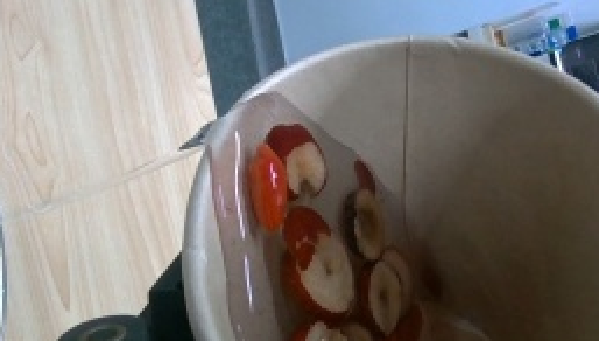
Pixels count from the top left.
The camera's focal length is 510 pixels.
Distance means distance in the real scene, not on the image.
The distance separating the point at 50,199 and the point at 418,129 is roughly 32 cm.
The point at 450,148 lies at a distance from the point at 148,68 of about 40 cm.
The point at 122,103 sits 44 cm from the camera.
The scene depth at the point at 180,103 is 49 cm.
